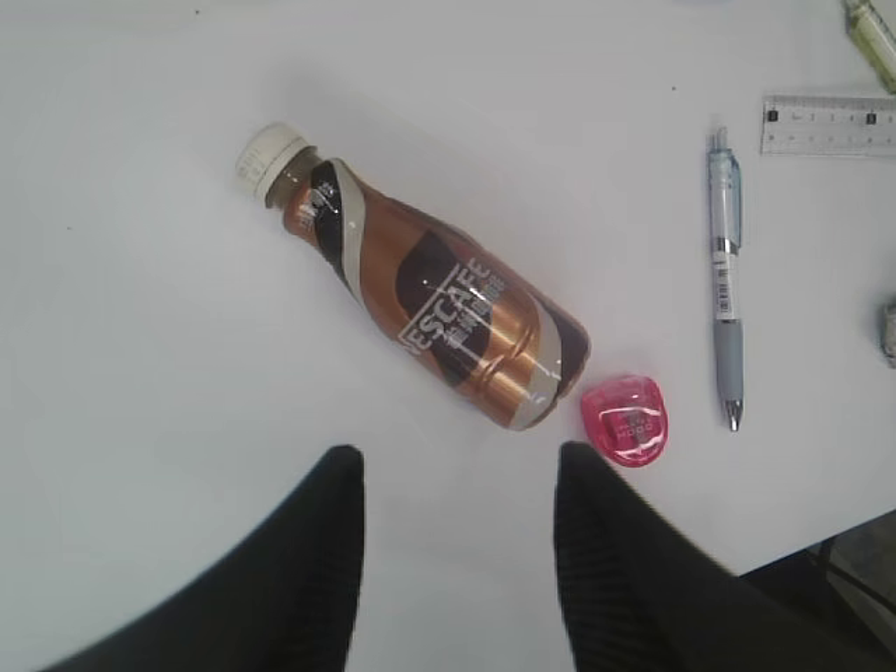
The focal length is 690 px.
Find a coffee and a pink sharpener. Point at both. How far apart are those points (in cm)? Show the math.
Coffee: pixel (420, 296), depth ≈ 27.5 cm
Pink sharpener: pixel (625, 416), depth ≈ 32.7 cm
Gap across the image ≈ 11.0 cm
Depth gap = 32.7 − 27.5 = 5.2 cm
Distance = √(gap across the image² + depth gap²) = √(11.0² + 5.2²) = 12.2 cm
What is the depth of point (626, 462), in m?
0.328
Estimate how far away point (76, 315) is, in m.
0.313
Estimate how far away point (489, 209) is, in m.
0.333
